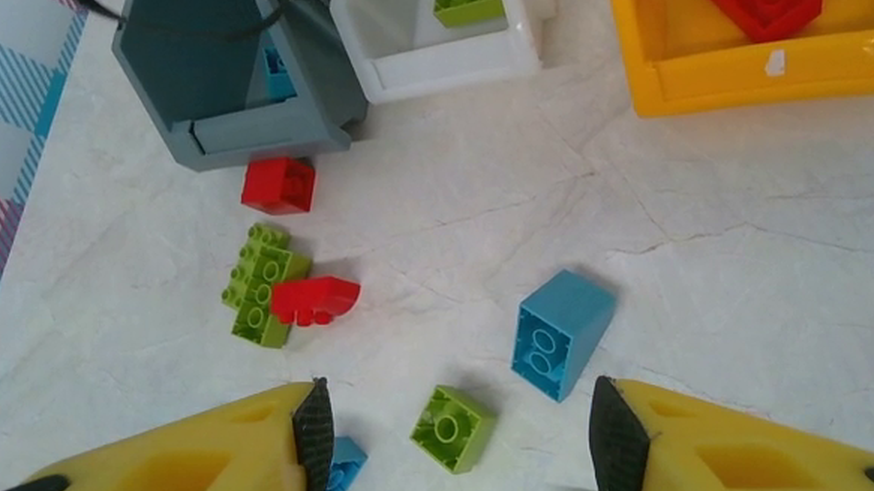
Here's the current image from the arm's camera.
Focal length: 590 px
### How far are the gripper fingertips from the small red lego seen at x=279, y=186 in cm? Tell me briefly.
34 centimeters in a straight line.

### How far is the small green brick seen at x=454, y=425 from the end of the gripper fingers in cm? Tell me briefly.
Estimated at 23 centimeters.

### Please report the left/right offset of the green square seen at x=255, y=325 from the gripper. In cm, please. Tell me briefly.
13 centimeters to the left.

### Tell me the along-axis distance from the gripper's tips to the green square seen at x=255, y=325. In cm, please. Answer in a sentence.
It's 24 centimeters.

